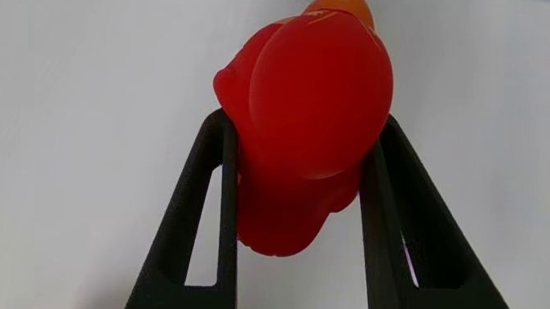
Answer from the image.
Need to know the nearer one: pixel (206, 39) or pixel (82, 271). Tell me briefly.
I'd say pixel (82, 271).

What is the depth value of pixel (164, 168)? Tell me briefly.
The depth is 32.2cm.

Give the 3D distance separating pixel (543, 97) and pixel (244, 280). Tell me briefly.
Around 23.6cm, point to point.

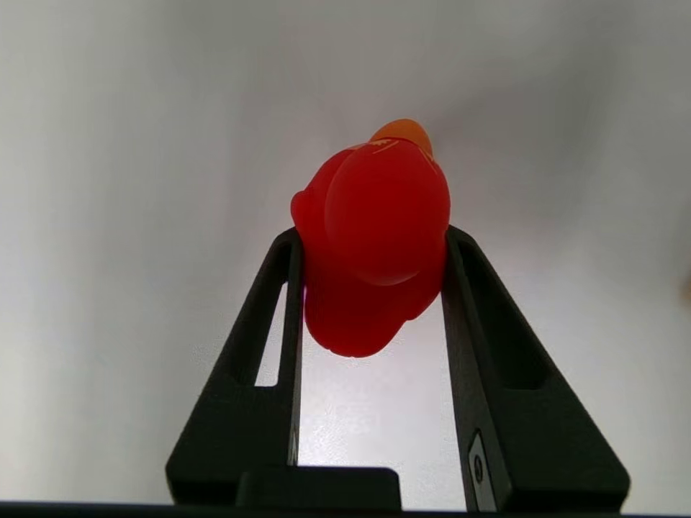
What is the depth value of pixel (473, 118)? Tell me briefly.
The depth is 16.8cm.

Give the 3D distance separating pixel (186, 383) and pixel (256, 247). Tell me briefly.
Around 6.0cm, point to point.

